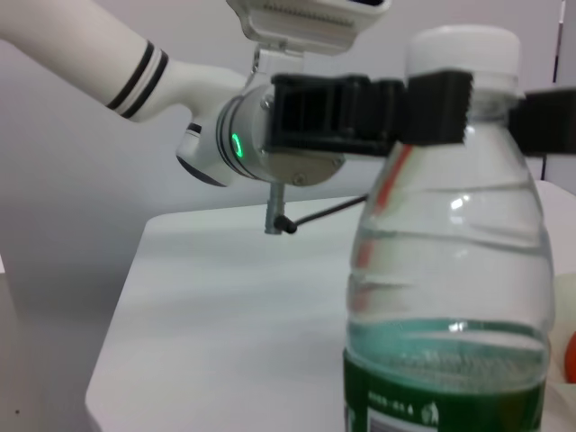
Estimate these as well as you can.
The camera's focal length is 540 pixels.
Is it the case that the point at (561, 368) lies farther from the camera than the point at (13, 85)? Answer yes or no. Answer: no
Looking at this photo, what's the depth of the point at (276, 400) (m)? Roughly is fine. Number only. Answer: 0.39
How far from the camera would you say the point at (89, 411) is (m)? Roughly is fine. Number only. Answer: 0.39
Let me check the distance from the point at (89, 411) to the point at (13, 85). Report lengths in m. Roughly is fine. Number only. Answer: 0.48
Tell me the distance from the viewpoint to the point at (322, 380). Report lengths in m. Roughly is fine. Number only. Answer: 0.41
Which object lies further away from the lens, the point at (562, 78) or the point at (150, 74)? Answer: point at (562, 78)
